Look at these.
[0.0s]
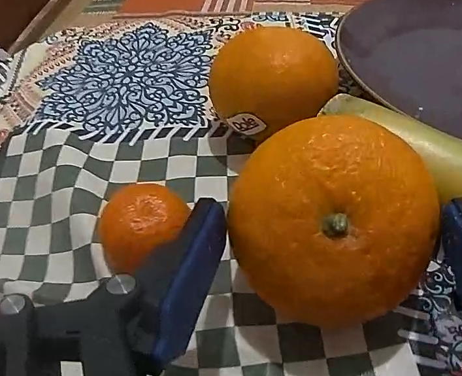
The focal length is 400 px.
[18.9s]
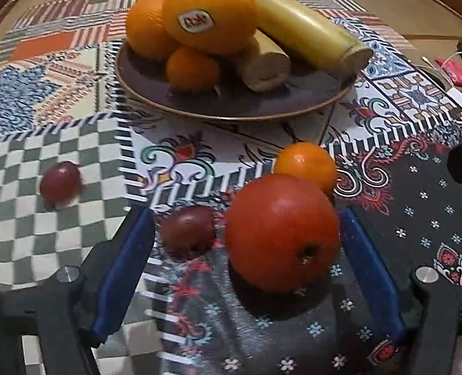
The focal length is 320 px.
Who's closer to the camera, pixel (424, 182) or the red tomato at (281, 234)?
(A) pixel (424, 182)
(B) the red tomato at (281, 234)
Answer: B
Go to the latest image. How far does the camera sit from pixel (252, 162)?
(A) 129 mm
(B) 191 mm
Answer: B
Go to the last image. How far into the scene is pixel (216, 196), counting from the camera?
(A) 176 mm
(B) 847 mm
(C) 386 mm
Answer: A
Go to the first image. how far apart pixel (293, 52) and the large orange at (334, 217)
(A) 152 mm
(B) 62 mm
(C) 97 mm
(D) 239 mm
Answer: C
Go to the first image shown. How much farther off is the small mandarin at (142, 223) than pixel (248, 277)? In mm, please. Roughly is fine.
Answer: 20 mm
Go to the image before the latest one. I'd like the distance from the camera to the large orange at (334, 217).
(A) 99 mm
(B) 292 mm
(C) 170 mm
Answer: A
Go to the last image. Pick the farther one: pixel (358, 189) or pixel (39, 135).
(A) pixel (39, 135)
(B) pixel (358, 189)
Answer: A
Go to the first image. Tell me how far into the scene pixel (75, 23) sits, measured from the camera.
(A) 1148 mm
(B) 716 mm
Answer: B
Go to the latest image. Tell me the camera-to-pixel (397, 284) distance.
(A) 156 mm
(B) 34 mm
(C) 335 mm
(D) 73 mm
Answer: D
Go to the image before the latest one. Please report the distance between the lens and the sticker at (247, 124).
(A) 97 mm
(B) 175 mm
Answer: B
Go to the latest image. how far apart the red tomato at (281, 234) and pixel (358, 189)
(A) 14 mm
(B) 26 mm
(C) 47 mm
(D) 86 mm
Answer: D
